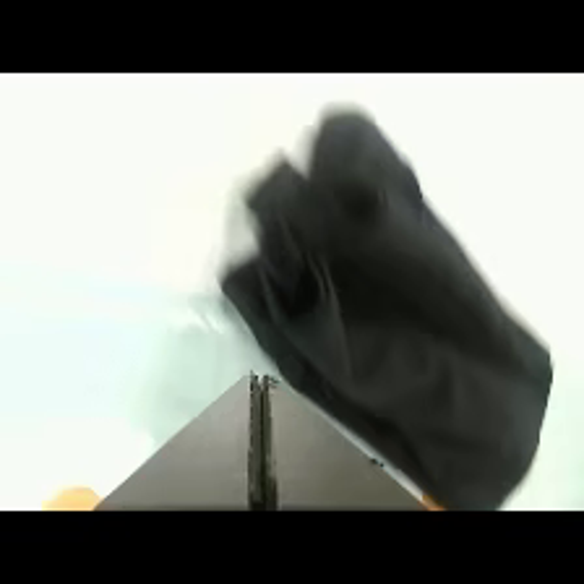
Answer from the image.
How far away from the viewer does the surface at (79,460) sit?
0.332m

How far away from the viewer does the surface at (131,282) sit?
0.350m

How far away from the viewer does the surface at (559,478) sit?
0.616m

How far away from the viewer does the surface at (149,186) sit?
0.356m

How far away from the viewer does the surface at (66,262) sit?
0.328m

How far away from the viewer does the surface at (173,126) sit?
0.364m

